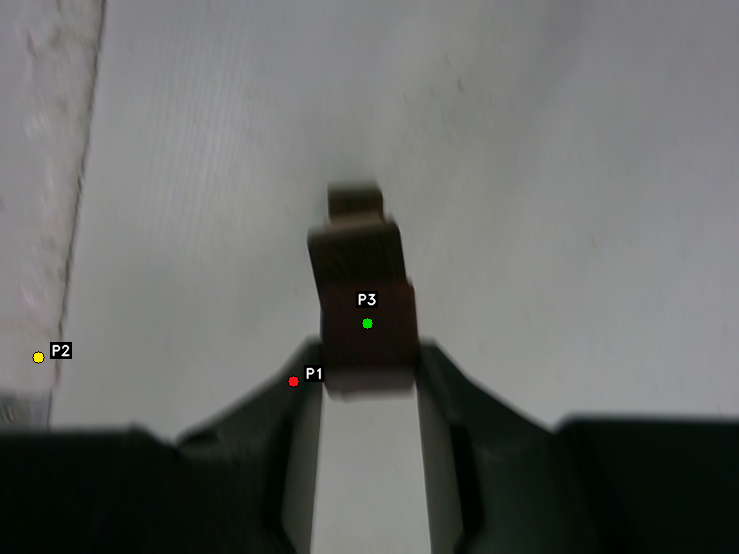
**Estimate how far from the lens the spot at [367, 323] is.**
It's about 14 cm away.

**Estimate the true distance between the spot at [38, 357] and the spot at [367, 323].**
Somewhere around 26 cm.

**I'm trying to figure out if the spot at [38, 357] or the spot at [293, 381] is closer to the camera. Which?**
Going with the spot at [293, 381].

